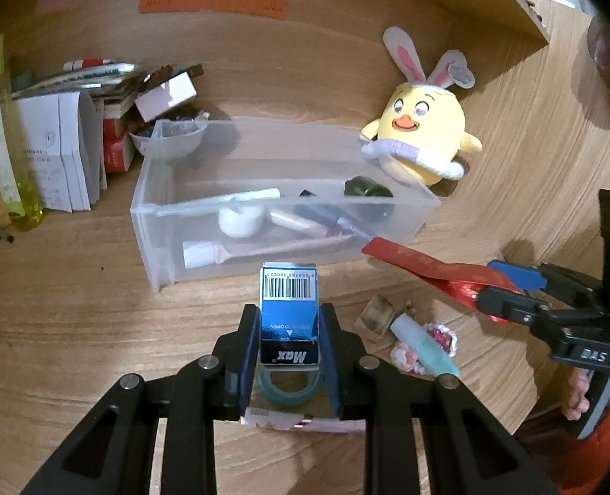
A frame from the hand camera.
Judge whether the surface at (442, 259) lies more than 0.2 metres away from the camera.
yes
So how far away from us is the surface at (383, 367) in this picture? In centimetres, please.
7.7 centimetres
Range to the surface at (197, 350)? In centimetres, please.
15.6 centimetres
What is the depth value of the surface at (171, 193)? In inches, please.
10.1 inches
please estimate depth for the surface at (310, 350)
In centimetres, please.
11.5 centimetres
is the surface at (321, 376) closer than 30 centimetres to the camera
yes
